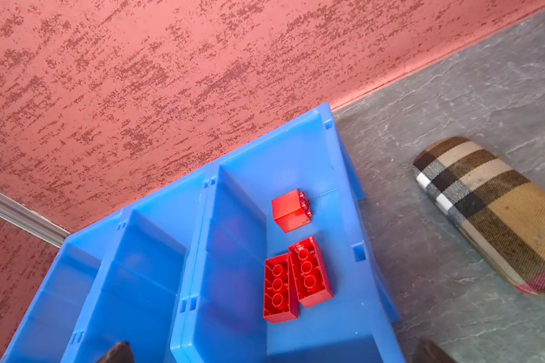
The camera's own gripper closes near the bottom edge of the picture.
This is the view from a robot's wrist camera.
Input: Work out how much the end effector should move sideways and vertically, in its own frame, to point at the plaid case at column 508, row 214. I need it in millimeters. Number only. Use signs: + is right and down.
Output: [191, 24]
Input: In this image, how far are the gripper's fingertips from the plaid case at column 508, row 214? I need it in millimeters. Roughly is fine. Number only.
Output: 232
